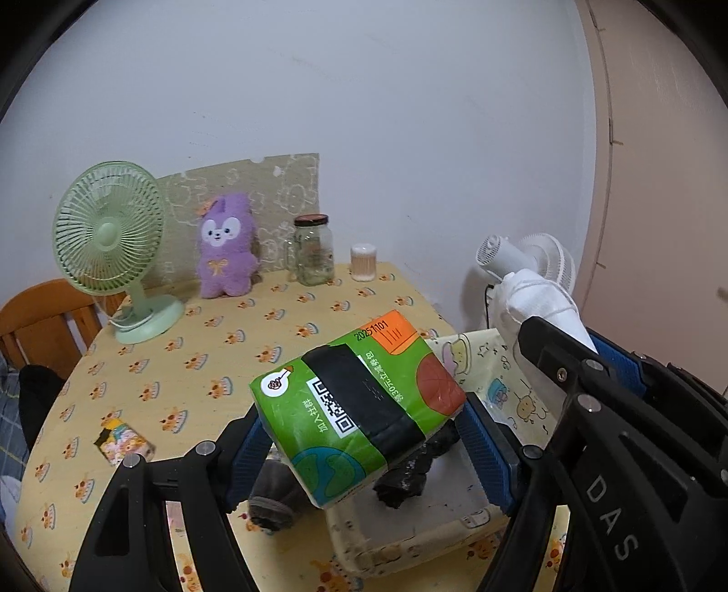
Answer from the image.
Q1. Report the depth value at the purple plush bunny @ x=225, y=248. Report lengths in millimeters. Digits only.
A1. 506

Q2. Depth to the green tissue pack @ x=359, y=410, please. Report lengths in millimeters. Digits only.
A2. 96

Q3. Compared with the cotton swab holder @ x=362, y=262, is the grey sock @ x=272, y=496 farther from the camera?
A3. no

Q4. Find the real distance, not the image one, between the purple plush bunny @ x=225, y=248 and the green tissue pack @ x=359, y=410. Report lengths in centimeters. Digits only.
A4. 53

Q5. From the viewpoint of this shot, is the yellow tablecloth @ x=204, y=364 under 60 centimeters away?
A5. yes

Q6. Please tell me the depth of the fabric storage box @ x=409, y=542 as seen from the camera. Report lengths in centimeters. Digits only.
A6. 10

